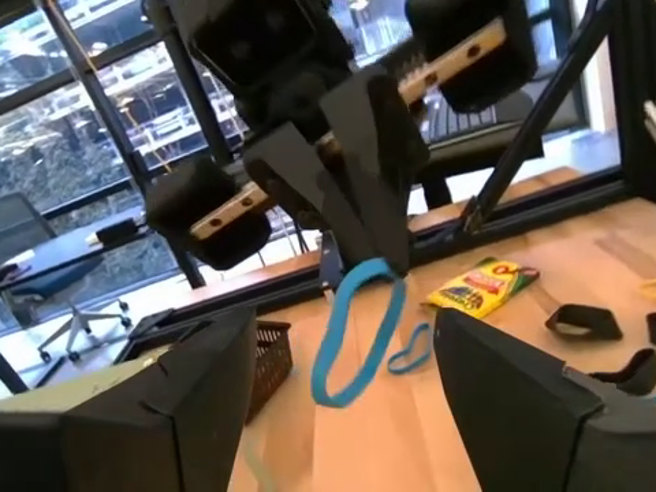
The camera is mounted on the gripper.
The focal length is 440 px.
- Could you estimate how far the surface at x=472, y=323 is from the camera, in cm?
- The surface at x=472, y=323 sits about 9.6 cm away.
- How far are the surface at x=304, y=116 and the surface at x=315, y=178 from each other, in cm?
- Looks like 3.7 cm.
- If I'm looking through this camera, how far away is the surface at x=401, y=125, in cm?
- Estimated at 18.9 cm.
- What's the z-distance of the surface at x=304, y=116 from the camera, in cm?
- Somewhere near 20.3 cm.
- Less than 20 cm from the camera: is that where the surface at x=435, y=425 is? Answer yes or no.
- No
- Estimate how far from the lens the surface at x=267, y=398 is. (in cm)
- Depth: 45.3 cm.
